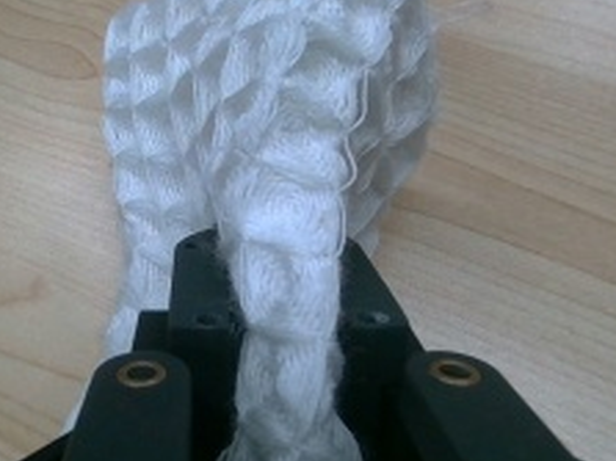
From the lens, the white cloth at [280, 97] is about 0.08 m away.
Relative to the camera, the point at [611, 332] sits at a depth of 0.13 m.
The direct distance between the white cloth at [280, 97] and the point at [454, 385] works out to 0.04 m.
From the viewpoint of this photo, the point at [454, 385] is 0.07 m away.
The point at [189, 426] and the point at [23, 363] differ in depth, and the closer of them is the point at [189, 426].
The point at [407, 332] sits 0.08 m from the camera.
